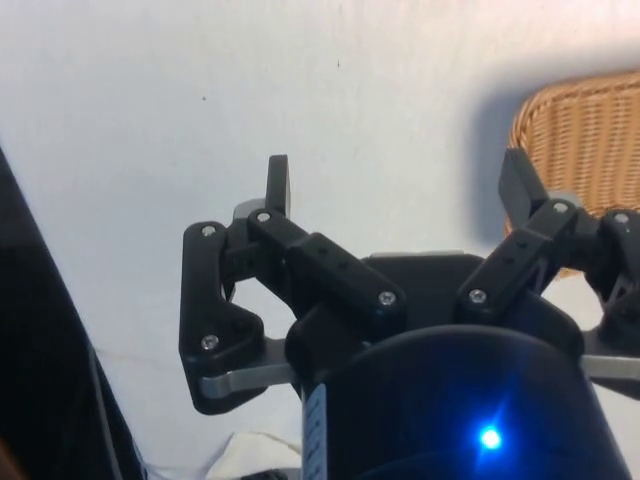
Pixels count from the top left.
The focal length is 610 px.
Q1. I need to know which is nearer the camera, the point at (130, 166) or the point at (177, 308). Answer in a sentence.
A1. Of the point at (130, 166) and the point at (177, 308), the camera is closer to the point at (130, 166).

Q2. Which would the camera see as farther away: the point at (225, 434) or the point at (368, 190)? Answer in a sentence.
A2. Ranking the point at (225, 434) and the point at (368, 190) by depth, the farther comes out as the point at (225, 434).

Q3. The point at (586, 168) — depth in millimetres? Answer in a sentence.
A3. In this image, the depth of the point at (586, 168) is roughly 550 millimetres.

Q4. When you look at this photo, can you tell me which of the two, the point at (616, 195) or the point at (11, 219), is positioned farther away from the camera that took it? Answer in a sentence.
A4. Of the point at (616, 195) and the point at (11, 219), the more distant from the viewpoint is the point at (11, 219).

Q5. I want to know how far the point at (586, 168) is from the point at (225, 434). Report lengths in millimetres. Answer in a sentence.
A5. Going straight from the point at (586, 168) to the point at (225, 434) covers 561 millimetres.

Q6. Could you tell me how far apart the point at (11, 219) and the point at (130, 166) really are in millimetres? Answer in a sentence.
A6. The straight-line distance between the point at (11, 219) and the point at (130, 166) is 1064 millimetres.

